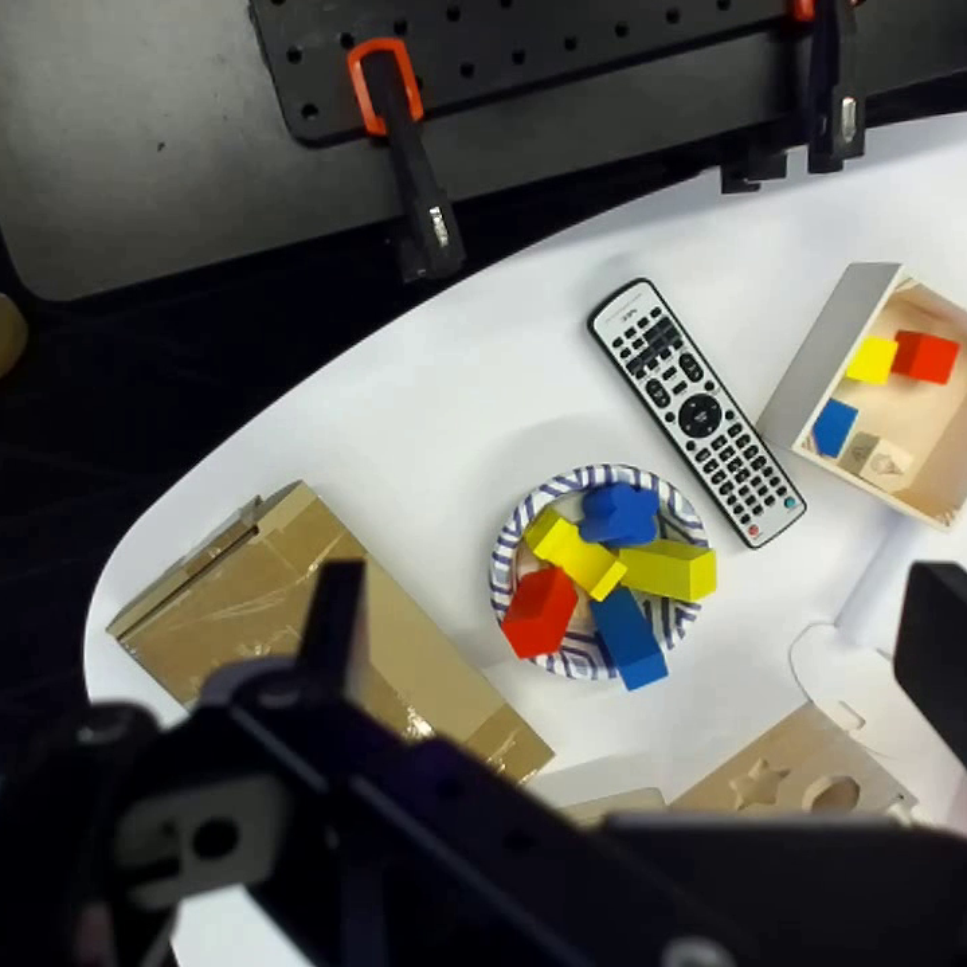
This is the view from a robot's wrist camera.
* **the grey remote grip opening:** 50 millimeters
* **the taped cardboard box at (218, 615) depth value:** 613 millimeters
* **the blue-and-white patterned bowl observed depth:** 677 millimeters
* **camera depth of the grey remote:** 638 millimeters
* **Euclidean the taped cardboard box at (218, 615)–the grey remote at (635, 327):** 323 millimeters
